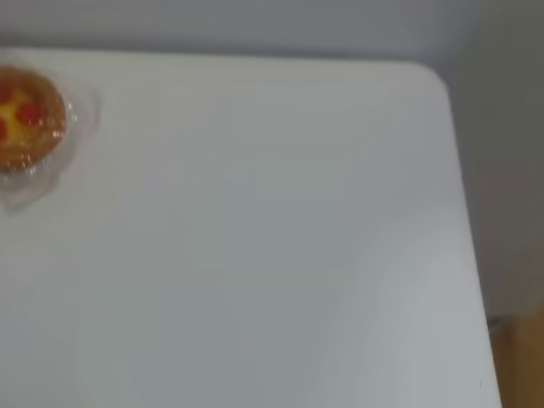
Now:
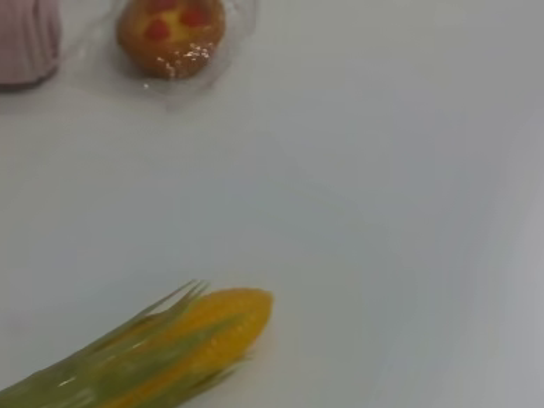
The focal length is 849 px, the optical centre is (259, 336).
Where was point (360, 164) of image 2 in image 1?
[201, 286]
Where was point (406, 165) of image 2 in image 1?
[245, 289]
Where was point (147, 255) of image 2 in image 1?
out of view
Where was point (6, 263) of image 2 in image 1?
out of view
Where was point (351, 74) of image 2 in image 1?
[198, 171]
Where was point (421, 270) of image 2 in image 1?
out of view
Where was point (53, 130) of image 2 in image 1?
out of view
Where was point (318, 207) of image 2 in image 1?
[158, 338]
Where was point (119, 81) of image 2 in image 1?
out of view
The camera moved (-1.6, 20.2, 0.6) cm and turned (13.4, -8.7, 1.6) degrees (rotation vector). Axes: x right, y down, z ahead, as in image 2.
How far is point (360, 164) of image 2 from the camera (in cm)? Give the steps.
Same point in image 1: (201, 286)
Lens distortion: small
With the camera's turn undone = (201, 286) rotated by (-13.4, 8.7, -1.6) degrees = (332, 486)
Disparity in y = 486 − 164 = 322 px
Pixels from centre = 486 − 336 = 150 px
Depth = (focal length × move down − pixels from centre × move ahead) ÷ disparity = (849 × 20.2 − 150 × 0.6) ÷ 322 = (17149.8 − 90) ÷ 322 = 17059.8 ÷ 322 = 53.0 cm
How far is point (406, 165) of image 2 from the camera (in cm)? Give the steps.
Same point in image 1: (245, 289)
Lens distortion: small
With the camera's turn undone = (245, 289) rotated by (-13.4, 8.7, -1.6) degrees = (377, 489)
Disparity in y = 489 − 165 = 324 px
Pixels from centre = 489 − 336 = 153 px
Depth = (focal length × move down − pixels from centre × move ahead) ÷ disparity = (849 × 20.2 − 153 × 0.6) ÷ 324 = (17149.8 − 91.8) ÷ 324 = 17058 ÷ 324 = 52.6 cm
